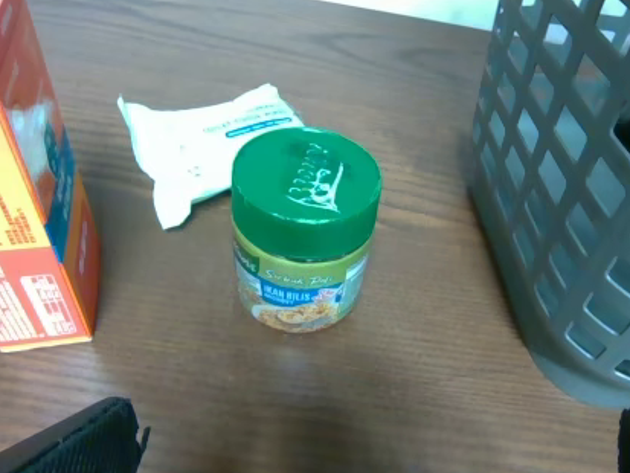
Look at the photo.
Operator: Between point (571, 272) and point (334, 264), how far is it in mm? A rough figure will do. Tell me briefly.
Robot: 104 mm or so.
Operator: please estimate depth for point (90, 249)
[mm] A rough figure will do. Tell me briefly.
Robot: That's 263 mm.
Operator: What's the depth of point (334, 264) in this frame in mm? A rough figure will do. Tell me briefly.
Robot: The camera is 219 mm from point (334, 264).
Operator: Ranking point (571, 272) and point (426, 75) by distance from the camera, which comes out farther? Tell me briefly.
Robot: That would be point (426, 75).
Operator: What's the z-distance of point (93, 34) from the camera in mm? A rough figure will do. Tell me briefly.
Robot: Looks like 458 mm.
Operator: Tell me: point (237, 141) or point (23, 246), which is nearer the camera? Tell me briefly.
Robot: That would be point (23, 246).
Operator: From point (90, 249), how far is point (426, 75) in mm? A rough figure will do. Tell me briefly.
Robot: They're about 338 mm apart.
